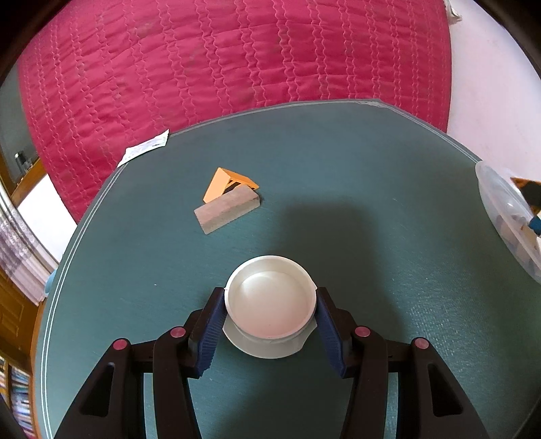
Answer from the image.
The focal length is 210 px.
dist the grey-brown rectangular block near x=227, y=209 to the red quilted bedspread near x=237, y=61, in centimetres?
The 3D distance between the grey-brown rectangular block near x=227, y=209 and the red quilted bedspread near x=237, y=61 comes to 50 centimetres.
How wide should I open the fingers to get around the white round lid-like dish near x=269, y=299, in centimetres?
The span of the white round lid-like dish near x=269, y=299 from edge to edge is 5 centimetres.
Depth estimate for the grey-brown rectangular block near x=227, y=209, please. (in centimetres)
The depth of the grey-brown rectangular block near x=227, y=209 is 18 centimetres.
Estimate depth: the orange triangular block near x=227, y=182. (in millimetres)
The camera is separated from the orange triangular block near x=227, y=182 by 196 millimetres.
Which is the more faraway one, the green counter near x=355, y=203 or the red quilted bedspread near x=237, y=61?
Comparing the green counter near x=355, y=203 with the red quilted bedspread near x=237, y=61, the object at greater depth is the red quilted bedspread.
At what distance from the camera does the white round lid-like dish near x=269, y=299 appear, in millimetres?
Seen from the camera, the white round lid-like dish near x=269, y=299 lies at a depth of 111 millimetres.
